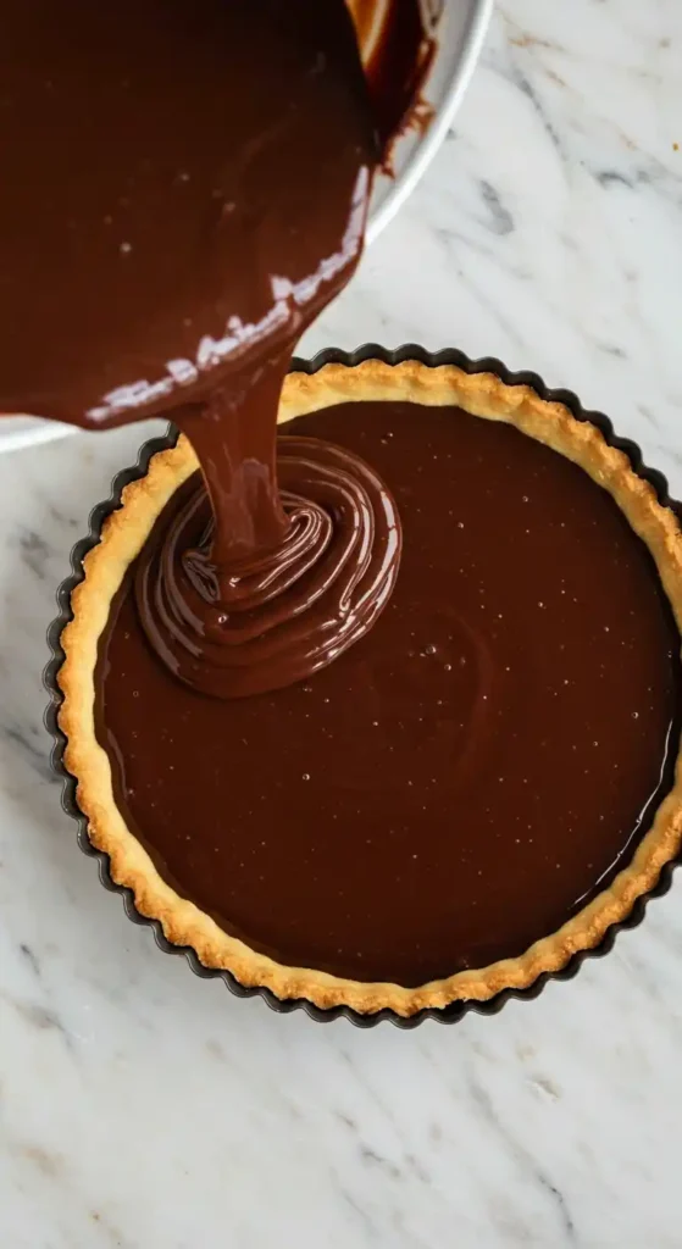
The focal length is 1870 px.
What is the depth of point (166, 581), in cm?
67.6
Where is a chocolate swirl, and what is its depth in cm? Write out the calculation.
Position in the image: (272, 583)
Endpoints: (157, 654), (389, 497)
Apparent size = sqrt((389 - 157)^2 + (654 - 497)^2) = 280 px
Physical size ≈ 10.0 cm
Distance = focal length * physical size / apparent size = 1870 * 10.0 / 280 = 66.8 cm
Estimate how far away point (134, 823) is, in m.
0.673
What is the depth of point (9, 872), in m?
0.699
